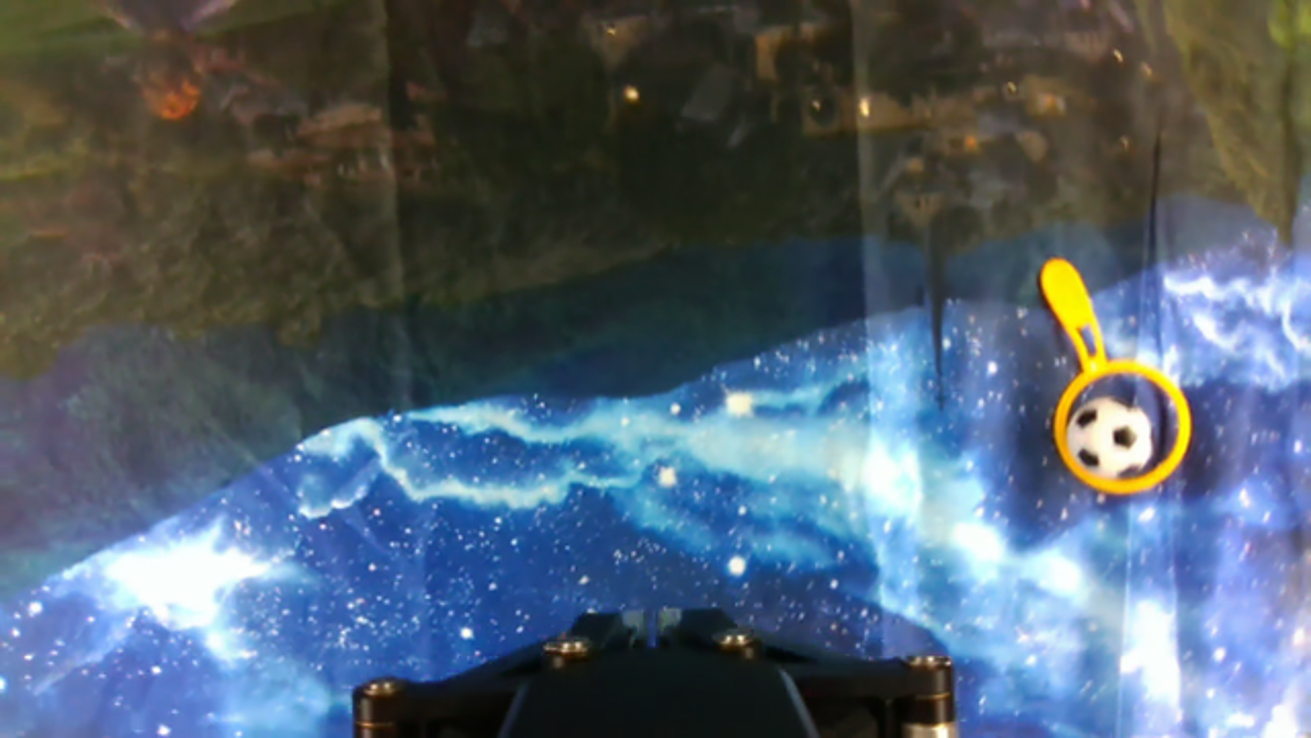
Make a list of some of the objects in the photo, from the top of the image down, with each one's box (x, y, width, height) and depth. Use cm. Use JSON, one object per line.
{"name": "yellow magnifying glass", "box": [1041, 258, 151, 238], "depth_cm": 43.0}
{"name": "small soccer ball", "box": [1067, 398, 86, 82], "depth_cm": 41.1}

